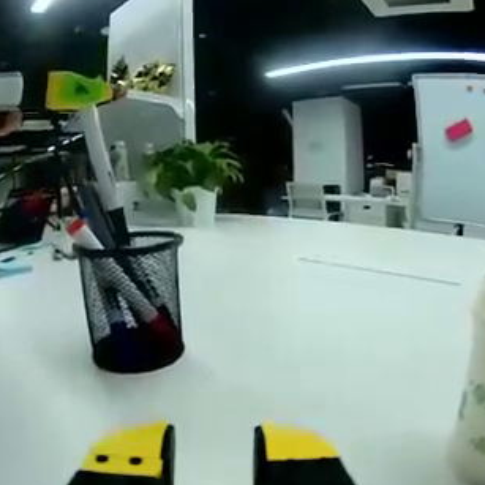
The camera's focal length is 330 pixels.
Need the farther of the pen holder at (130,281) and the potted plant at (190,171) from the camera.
The potted plant.
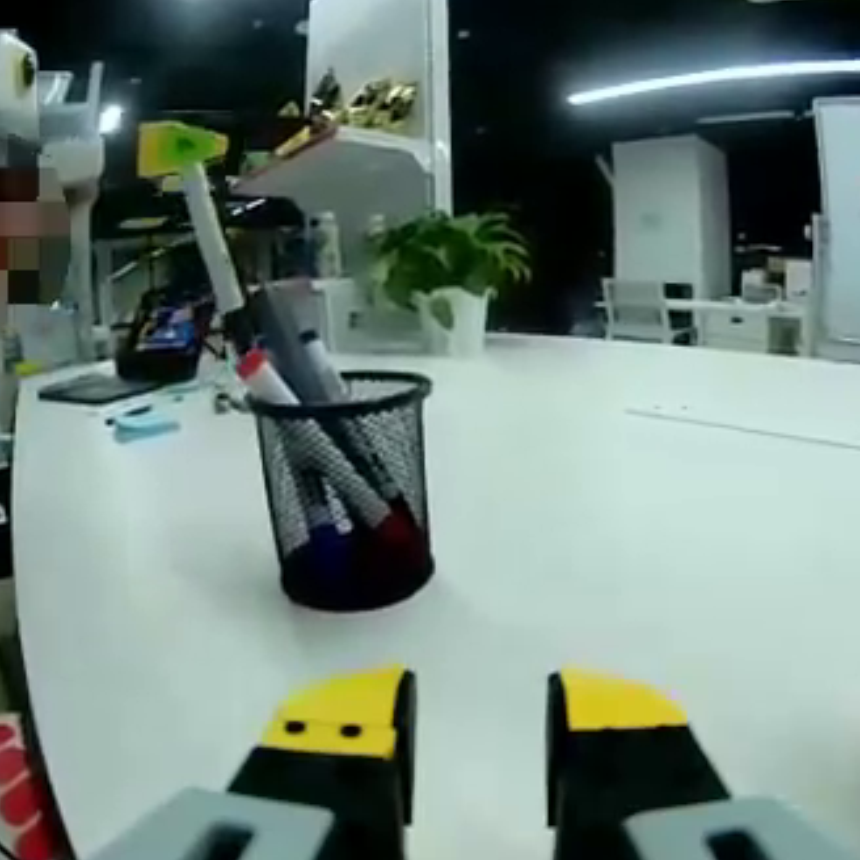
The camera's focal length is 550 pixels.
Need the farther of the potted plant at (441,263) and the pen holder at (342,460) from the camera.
The potted plant.
